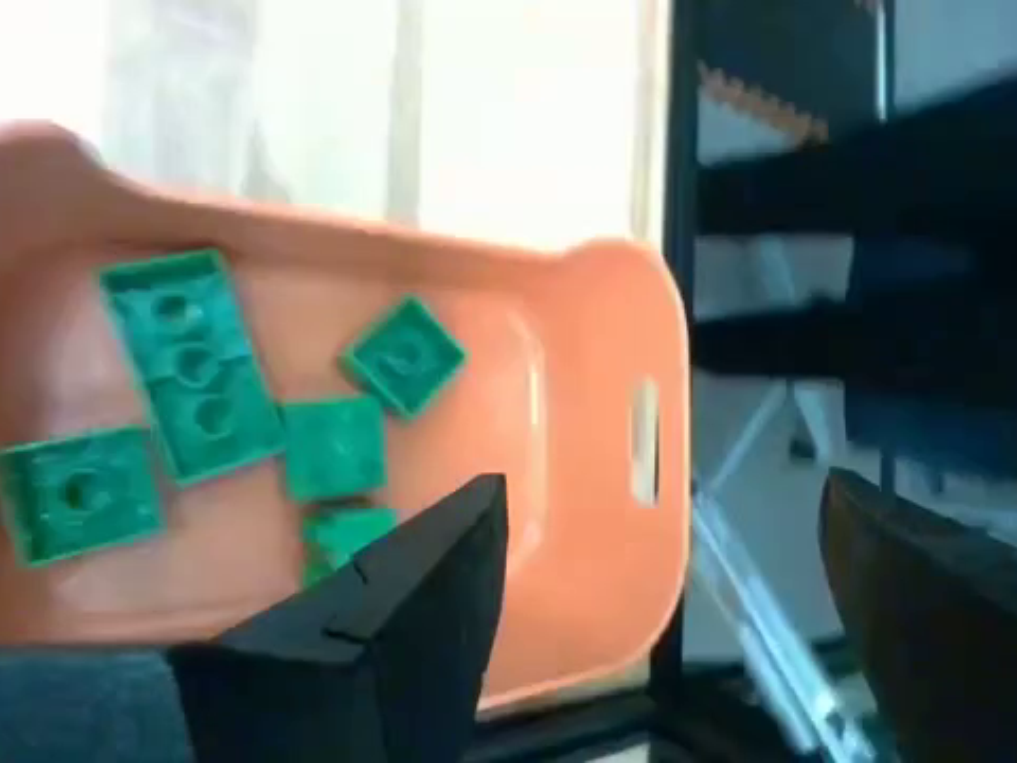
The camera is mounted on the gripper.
> If you nudge a selection box from the green block seen at (170, 295) to the green brick seen at (405, 359) on this image using arrow keys, do you press right or left?
Right
> To switch this shot from landscape to portrait, suppose you rotate it a quarter turn to the left, counterclockwise. Would the green brick seen at (405, 359) then sit above or below the green block seen at (170, 295)?
Above
